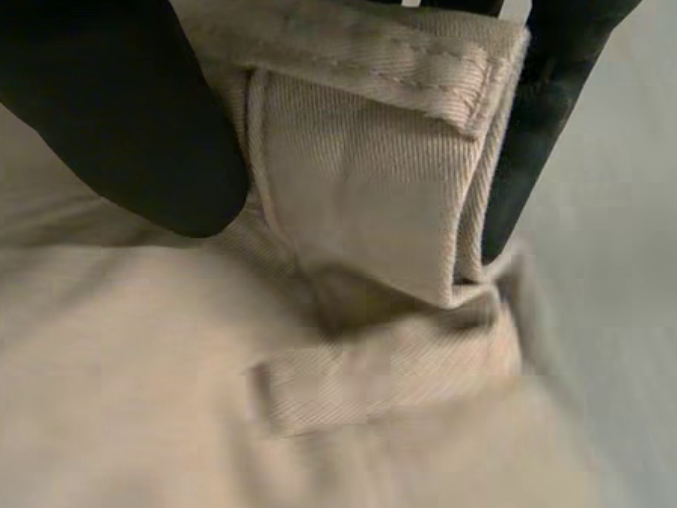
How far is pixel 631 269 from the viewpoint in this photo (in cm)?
60.8

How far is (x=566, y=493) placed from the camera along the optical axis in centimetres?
57.7

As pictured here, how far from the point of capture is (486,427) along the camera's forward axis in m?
0.609

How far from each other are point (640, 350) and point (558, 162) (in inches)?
8.14

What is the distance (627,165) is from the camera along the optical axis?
2.071 feet

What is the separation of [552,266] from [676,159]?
0.527 ft

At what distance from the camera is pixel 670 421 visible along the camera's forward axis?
569mm

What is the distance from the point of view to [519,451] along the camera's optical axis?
596mm

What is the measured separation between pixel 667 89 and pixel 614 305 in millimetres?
233

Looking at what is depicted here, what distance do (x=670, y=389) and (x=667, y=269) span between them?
0.114 m

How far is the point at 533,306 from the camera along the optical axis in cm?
62.4

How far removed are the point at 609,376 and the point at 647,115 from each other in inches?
10.69

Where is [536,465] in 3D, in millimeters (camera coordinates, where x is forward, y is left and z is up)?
(589, -189, -204)

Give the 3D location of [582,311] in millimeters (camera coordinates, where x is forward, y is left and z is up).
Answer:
(610, -241, -57)

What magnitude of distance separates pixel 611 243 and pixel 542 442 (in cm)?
21.0

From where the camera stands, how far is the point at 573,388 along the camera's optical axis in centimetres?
59.6

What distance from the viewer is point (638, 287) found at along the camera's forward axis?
0.602 metres

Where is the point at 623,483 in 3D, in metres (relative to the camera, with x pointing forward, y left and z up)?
(0.567, -0.261, -0.211)
